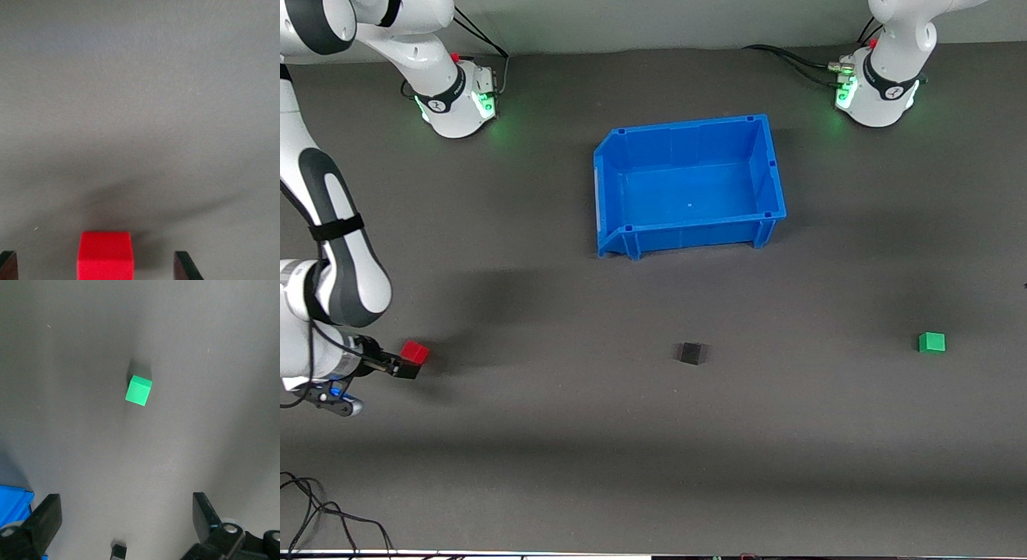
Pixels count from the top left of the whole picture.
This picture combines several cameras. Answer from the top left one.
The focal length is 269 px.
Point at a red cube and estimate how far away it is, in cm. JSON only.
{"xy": [104, 268], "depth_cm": 15.8}
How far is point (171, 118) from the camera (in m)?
0.170
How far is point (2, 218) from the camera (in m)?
0.185
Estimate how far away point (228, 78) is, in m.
0.164
